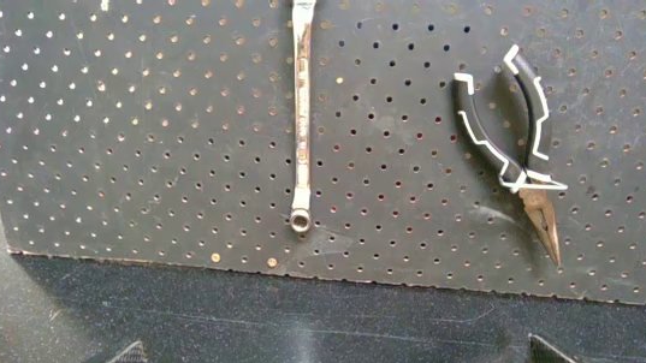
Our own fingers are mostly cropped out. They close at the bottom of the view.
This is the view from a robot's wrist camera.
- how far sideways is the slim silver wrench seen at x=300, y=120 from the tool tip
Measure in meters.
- left 0.036 meters
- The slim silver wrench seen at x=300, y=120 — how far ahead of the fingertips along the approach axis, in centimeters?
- 23.3 centimeters
